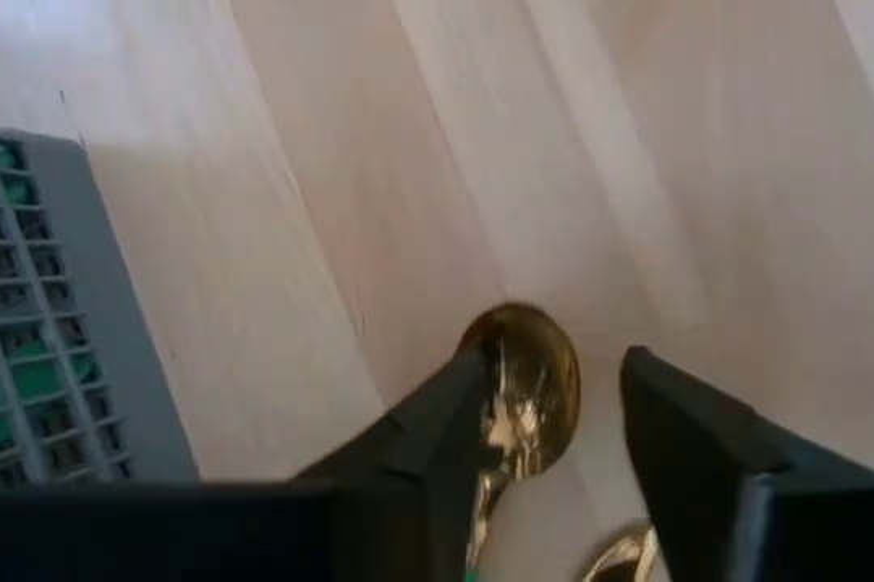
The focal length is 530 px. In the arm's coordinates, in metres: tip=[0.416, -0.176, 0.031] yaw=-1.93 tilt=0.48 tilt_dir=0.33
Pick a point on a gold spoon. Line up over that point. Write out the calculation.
Gold spoon: pixel (521, 385)
Where the gripper would land: (575, 362)
Gap right in the image ≈ -0.012 m
Gap up in the image ≈ -0.006 m
Image right, in the arm's axes = (cos(yaw), sin(yaw)) = (cos(-1.93), sin(-1.93)) = (-0.352, -0.936)
Image up, in the arm's axes = (-sin(yaw), cos(yaw)) = (0.936, -0.352)
Move = gap right × image right + gap up × image up = -0.012 × (-0.352, -0.936) + (-0.006) × (0.936, -0.352) = (-0.001, 0.013) m
Target = tip + move = (0.416, -0.176) + (-0.001, 0.013) = (0.415, -0.163) m
Length of the move = √((-0.001)² + 0.013²) = 0.013 m
Already lined up (within 0.02 m)? 0.013 < 0.02, so yes
